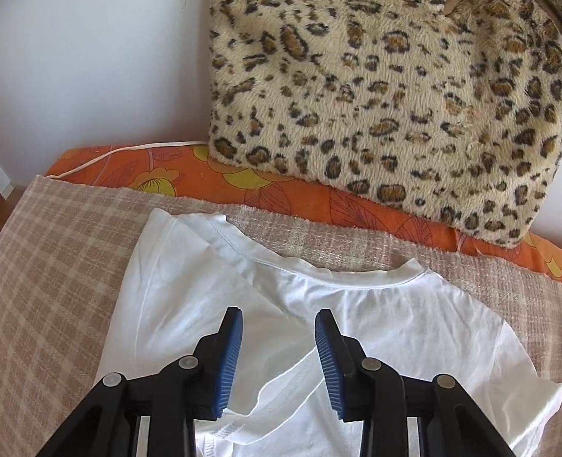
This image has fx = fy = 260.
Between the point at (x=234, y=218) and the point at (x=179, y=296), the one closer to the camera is the point at (x=179, y=296).
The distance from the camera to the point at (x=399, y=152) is 197 mm.
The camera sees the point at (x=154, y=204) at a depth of 230 mm.
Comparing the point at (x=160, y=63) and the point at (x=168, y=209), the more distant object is the point at (x=160, y=63).
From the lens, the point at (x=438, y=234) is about 210 mm away.
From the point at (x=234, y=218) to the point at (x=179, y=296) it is 79 mm.
